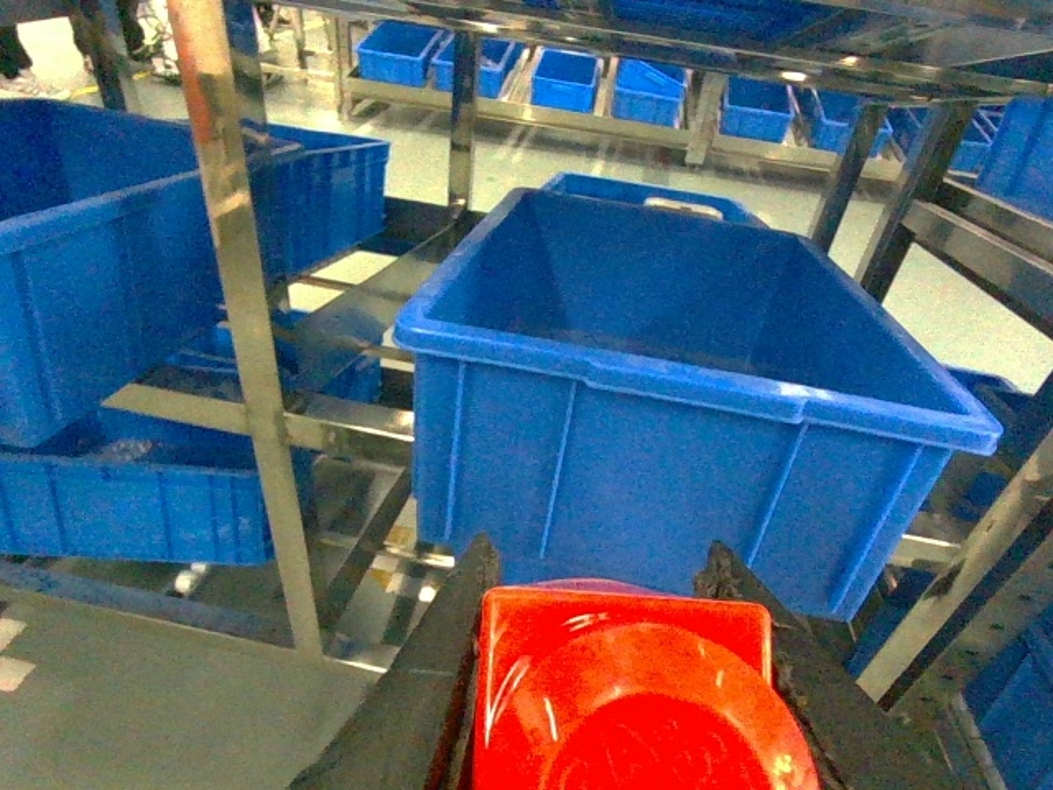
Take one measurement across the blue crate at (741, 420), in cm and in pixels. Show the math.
Physical span ≈ 31.9 cm
Endpoints: (417, 369), (950, 453)
Apparent span = √((950 − 417)² + (453 − 369)²) = 540 px
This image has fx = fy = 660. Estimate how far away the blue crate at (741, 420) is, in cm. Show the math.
Depth = focal length × physical span / apparent span = 660 × 31.9 / 540 = 39.0 cm
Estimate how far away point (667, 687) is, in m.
0.064
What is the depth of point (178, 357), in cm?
74.4
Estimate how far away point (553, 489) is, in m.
0.420
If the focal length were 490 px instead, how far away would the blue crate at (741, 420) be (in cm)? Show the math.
Depth = focal length × physical span / apparent span = 490 × 31.9 / 540 = 28.9 cm
